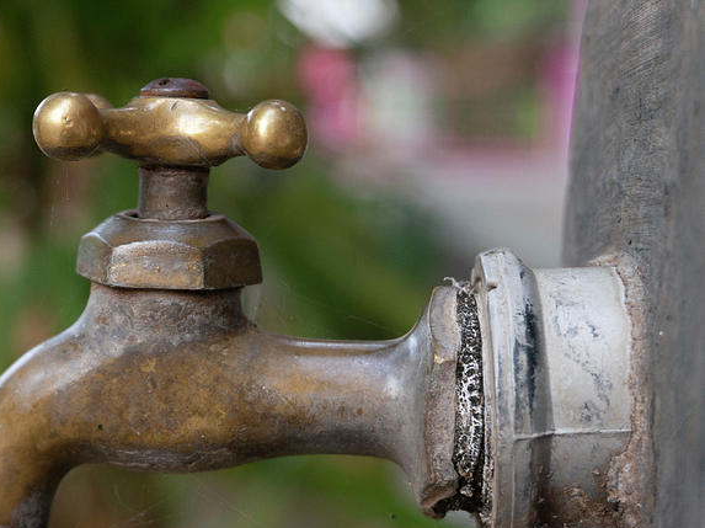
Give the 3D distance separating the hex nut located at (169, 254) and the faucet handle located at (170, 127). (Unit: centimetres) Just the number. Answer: 2.4
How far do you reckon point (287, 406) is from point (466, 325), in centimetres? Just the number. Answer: 4.1
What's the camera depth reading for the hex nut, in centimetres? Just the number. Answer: 32.9
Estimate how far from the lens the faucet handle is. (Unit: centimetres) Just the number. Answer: 32.4
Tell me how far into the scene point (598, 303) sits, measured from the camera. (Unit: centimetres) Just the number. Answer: 30.9
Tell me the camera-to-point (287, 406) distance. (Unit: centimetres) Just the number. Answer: 33.4
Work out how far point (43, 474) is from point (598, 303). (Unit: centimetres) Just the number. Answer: 11.6
